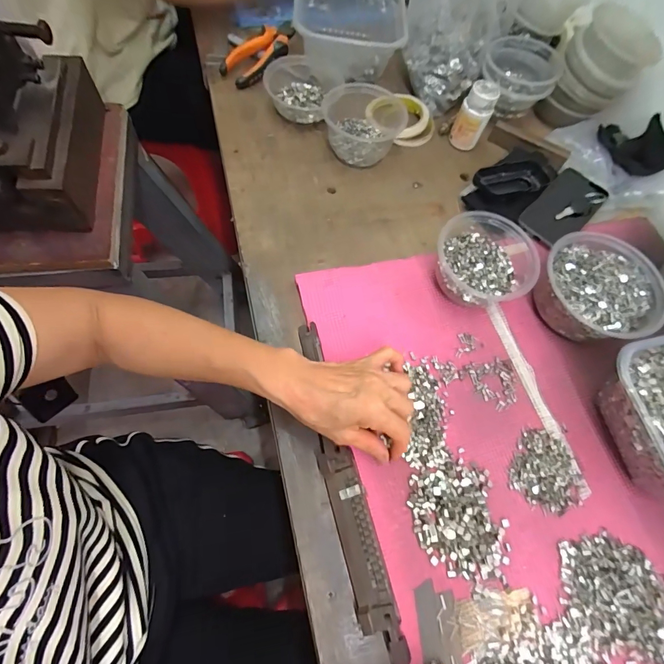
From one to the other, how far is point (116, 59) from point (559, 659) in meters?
1.067

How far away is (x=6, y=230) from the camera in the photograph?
0.483 m

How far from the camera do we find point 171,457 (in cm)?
52.3

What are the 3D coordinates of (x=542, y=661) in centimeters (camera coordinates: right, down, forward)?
(18.0, 28.2, 32.1)

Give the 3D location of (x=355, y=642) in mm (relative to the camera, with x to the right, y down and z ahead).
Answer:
(21, 269, 326)

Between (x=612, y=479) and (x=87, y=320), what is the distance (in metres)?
0.539

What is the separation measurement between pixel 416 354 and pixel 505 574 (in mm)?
225

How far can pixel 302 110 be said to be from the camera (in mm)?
543

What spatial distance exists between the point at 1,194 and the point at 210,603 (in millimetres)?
567

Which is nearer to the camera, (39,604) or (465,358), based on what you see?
(39,604)

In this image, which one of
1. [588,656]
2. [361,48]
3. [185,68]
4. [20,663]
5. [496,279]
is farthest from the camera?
[185,68]

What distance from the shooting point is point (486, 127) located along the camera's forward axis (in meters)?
0.583

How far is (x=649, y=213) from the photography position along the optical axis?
0.568 metres

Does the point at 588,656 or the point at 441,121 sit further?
the point at 441,121

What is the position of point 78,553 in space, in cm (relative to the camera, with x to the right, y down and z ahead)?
(-18.9, 16.5, 28.1)

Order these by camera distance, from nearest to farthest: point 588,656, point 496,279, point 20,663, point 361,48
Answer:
point 20,663 < point 588,656 < point 496,279 < point 361,48

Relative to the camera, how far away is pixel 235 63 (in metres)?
0.592

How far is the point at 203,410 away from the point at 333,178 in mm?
753

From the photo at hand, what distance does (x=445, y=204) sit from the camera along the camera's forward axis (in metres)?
0.544

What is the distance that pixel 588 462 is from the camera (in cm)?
40.2

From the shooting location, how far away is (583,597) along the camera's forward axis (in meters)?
0.341

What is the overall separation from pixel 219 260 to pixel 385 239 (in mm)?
620

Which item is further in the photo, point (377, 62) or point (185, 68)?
point (185, 68)
